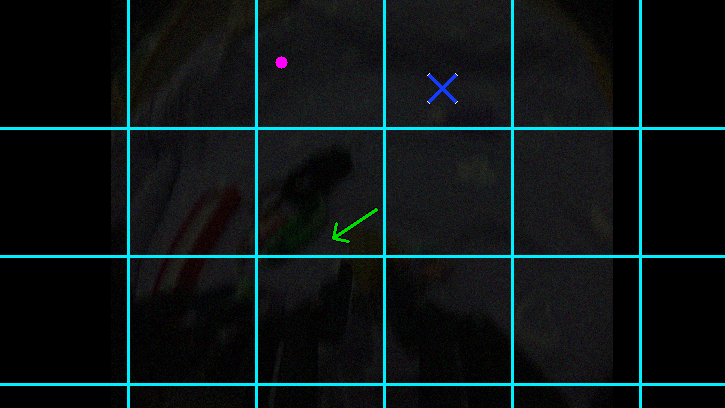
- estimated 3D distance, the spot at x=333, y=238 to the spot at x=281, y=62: 479 millimeters
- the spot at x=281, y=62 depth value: 339 millimeters
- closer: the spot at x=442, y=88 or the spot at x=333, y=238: the spot at x=333, y=238
